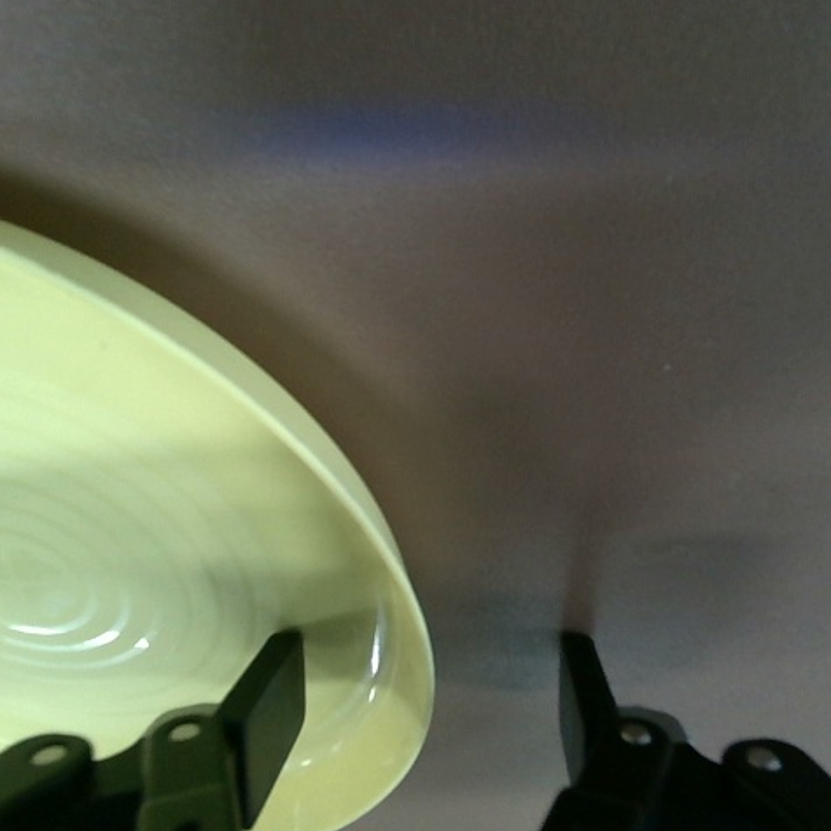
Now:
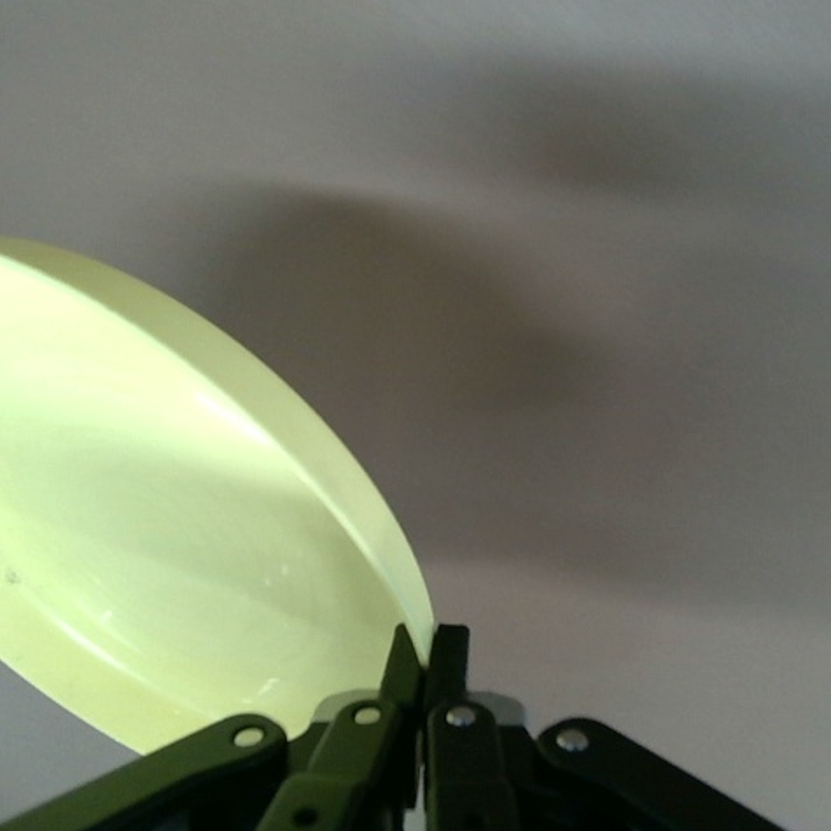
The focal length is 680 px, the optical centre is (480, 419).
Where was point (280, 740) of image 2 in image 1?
on the gripper
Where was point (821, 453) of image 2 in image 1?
[610, 498]
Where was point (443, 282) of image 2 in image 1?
out of view
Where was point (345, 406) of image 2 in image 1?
out of view
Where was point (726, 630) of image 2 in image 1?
hidden
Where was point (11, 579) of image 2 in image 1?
out of view
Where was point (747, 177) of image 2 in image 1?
out of view
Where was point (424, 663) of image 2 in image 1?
on the gripper
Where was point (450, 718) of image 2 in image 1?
on the gripper
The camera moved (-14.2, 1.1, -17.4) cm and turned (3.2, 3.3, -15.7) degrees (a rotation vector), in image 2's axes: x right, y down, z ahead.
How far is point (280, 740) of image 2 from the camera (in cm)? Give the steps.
Same point in image 1: it moves with the camera, so can't triangulate
Estimated depth ~ 11.1 cm
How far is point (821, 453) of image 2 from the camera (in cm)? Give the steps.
Same point in image 1: (610, 498)
Lens distortion: small
Without the rotation = (610, 498) rotated by (-3.2, -3.3, 15.7) degrees = (540, 563)
Disparity in x = 540 - 821 = -281 px
Pixels from centre = 540 - 480 = 60 px
Depth = (focal length * move right - pixels from centre * move ahead) / disparity = (680 * (-14.2) - 60 * (-17.4)) / (-281) = (-9656 - (-1044)) / (-281) = -8612 / (-281) = 30.6 cm
